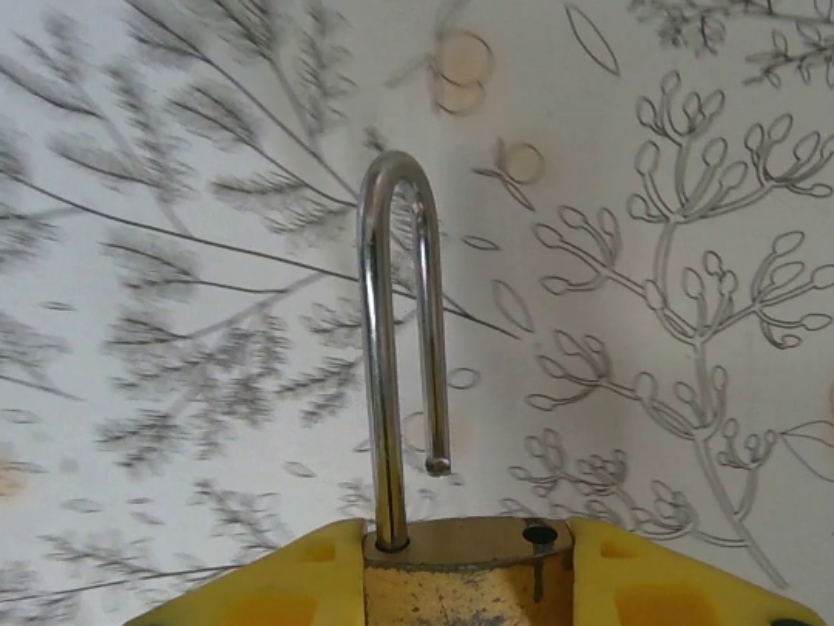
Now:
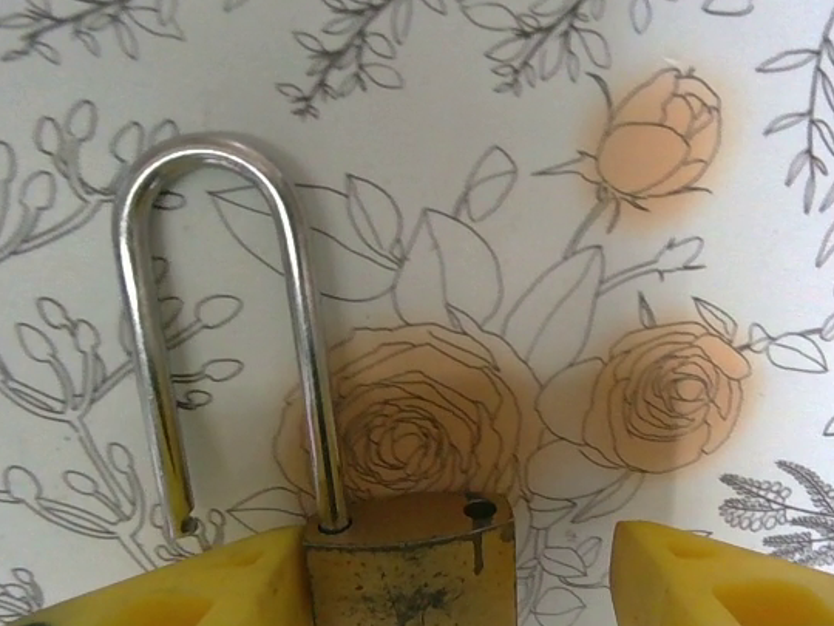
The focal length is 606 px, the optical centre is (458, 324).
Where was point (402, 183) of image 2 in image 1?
out of view
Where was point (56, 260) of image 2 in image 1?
[728, 225]
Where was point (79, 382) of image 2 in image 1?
[711, 316]
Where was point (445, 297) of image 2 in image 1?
out of view
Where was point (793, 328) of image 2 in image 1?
out of view
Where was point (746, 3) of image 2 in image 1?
out of view
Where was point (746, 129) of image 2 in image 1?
out of view
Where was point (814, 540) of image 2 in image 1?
out of view
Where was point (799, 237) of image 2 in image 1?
out of view
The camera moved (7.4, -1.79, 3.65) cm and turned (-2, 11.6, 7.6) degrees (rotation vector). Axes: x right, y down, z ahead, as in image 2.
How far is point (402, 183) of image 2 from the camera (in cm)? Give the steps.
Match in image 1: out of view, so can't triangulate
Depth by eye: about 8.0 cm
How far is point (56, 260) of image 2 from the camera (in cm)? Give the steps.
Match in image 1: (728, 225)
Lens distortion: small
Without the rotation = (728, 225) rotated by (2, -11.6, -7.6) degrees = (578, 185)
Shift in x = 578 - 56 = 522 px
Pixels from centre = 578 - 458 = 120 px
Depth = (focal length * move right - pixels from centre * move ahead) / shift = (606 * 7.4 - 120 * 3.65) / 522 = (4484.4 - 438) / 522 = 4046.4 / 522 = 7.8 cm
